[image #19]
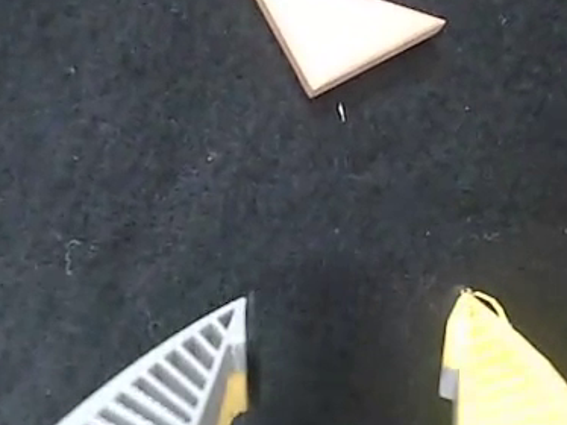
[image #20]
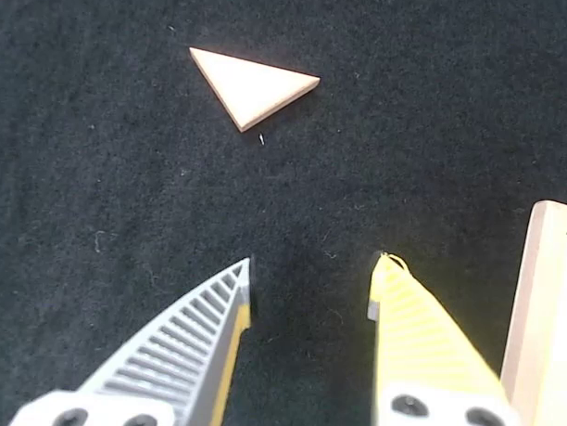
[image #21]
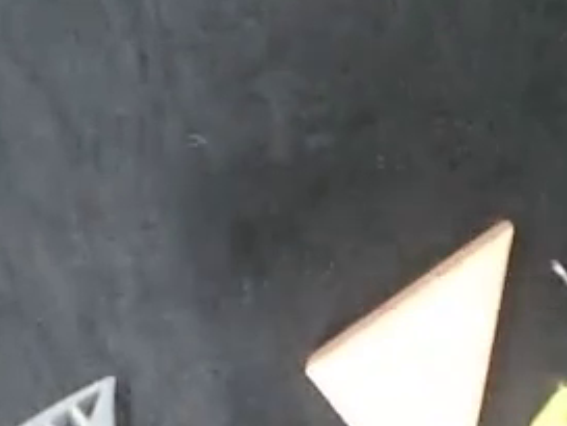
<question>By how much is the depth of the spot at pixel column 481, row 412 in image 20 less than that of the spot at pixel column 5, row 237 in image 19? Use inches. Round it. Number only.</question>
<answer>3</answer>
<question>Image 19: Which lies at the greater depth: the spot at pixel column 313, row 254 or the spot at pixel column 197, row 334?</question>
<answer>spot at pixel column 313, row 254</answer>
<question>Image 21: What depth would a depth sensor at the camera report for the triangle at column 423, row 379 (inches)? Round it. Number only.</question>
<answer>6</answer>
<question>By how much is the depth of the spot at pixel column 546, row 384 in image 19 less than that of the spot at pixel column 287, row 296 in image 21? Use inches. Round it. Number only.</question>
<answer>1</answer>
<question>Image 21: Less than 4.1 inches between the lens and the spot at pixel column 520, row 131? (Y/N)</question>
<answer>N.</answer>
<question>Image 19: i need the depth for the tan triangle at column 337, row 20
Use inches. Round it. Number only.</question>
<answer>6</answer>
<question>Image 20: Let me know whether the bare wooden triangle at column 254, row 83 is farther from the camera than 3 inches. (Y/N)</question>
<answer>Y.</answer>
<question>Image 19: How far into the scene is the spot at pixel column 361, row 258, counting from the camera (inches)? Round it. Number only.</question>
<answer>6</answer>
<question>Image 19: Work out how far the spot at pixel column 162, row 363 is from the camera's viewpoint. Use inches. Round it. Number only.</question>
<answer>4</answer>
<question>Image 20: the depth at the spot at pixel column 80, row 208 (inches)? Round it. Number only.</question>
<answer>6</answer>
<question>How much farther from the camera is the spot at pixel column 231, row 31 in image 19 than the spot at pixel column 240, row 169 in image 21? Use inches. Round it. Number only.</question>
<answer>1</answer>
